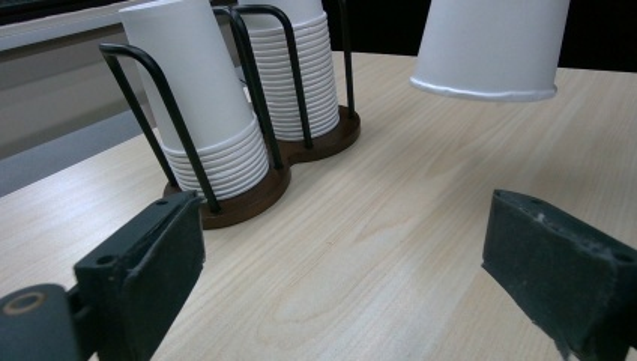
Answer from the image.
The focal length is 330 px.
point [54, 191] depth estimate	32 cm
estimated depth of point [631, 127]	27 cm
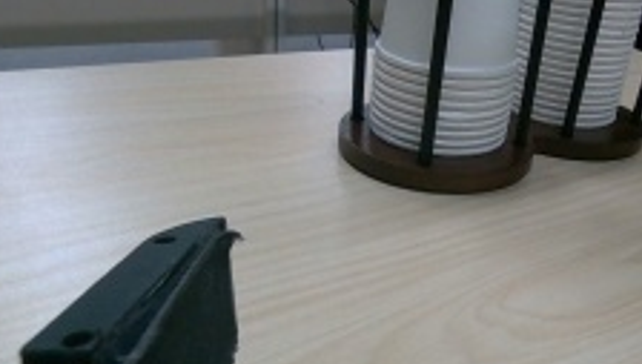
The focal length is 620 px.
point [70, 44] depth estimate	151 cm
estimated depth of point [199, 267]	9 cm
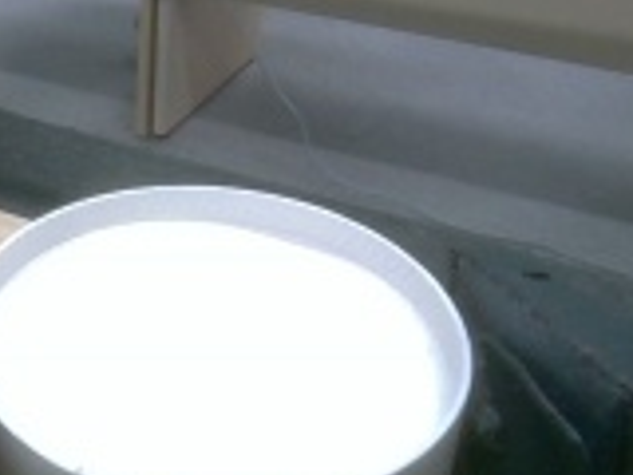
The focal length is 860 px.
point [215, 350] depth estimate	9 cm
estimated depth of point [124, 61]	192 cm
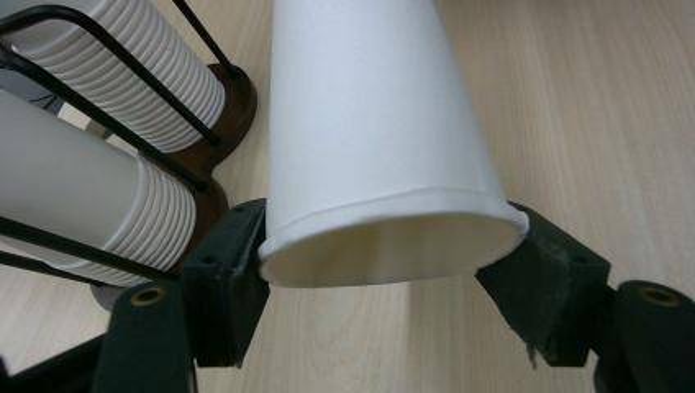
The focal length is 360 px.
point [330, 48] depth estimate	7 cm
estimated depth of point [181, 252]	22 cm
